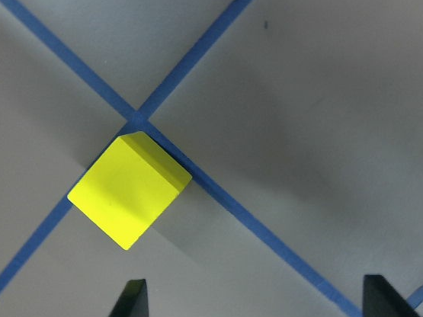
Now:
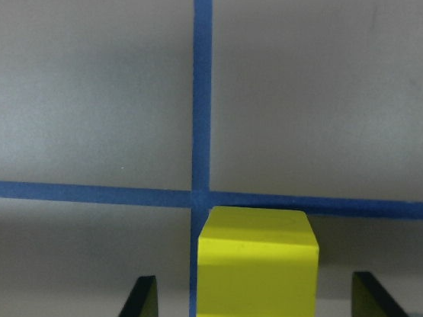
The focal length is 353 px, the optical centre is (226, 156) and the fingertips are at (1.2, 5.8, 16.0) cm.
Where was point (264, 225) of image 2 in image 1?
[161, 162]
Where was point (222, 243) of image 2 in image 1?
[129, 149]
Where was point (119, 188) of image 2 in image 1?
[93, 72]
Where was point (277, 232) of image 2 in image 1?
[164, 169]
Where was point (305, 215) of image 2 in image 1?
[191, 177]
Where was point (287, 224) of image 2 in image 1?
[175, 172]
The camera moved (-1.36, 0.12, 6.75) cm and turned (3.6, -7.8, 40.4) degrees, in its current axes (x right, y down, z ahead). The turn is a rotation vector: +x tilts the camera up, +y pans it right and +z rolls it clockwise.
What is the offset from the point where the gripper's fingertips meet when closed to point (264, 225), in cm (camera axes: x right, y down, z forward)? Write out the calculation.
In image 1: (161, 162)
Lens distortion: small
Without the rotation = (161, 162) rotated by (-3.6, 7.8, -40.4) degrees = (232, 207)
Disparity in x = 232 - 264 = -32 px
Pixels from centre = 232 - 226 = 6 px
Depth = (focal length * move right - pixels from centre * move ahead) / disparity = (353 * (-1.36) - 6 * 6.75) / (-32) = (-480.08 - 40.5) / (-32) = -520.58 / (-32) = 16.3 cm
Right of the camera = (x - centre x) * depth / focal length = (264 - 226) * 16.3 / 353 = 1.8 cm
Down from the camera = (y - centre y) * depth / focal length = (225 - 156) * 16.3 / 353 = 3.2 cm
From the fingertips = (right, down, depth) - fingertips = (1.8, 3.2, 16.3) - (1.2, 5.8, 16.0) = (0.6, -2.6, 0.3) cm
Between the fingers? no
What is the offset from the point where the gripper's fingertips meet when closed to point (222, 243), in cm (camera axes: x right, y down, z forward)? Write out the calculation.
In image 1: (129, 149)
Lens distortion: small
Without the rotation = (129, 149) rotated by (-3.6, 7.8, -40.4) degrees = (200, 217)
Disparity in y = 217 - 243 = -26 px
Pixels from centre = 217 - 156 = 61 px
Depth = (focal length * move down - pixels from centre * move ahead) / disparity = (353 * 0.12 - 61 * 6.75) / (-26) = (42.36 - 411.75) / (-26) = -369.39 / (-26) = 14.2 cm
Right of the camera = (x - centre x) * depth / focal length = (222 - 226) * 14.2 / 353 = -0.2 cm
Down from the camera = (y - centre y) * depth / focal length = (243 - 156) * 14.2 / 353 = 3.5 cm
From the fingertips = (right, down, depth) - fingertips = (-0.2, 3.5, 14.2) - (1.2, 5.8, 16.0) = (-1.4, -2.3, -1.8) cm
Between the fingers? no
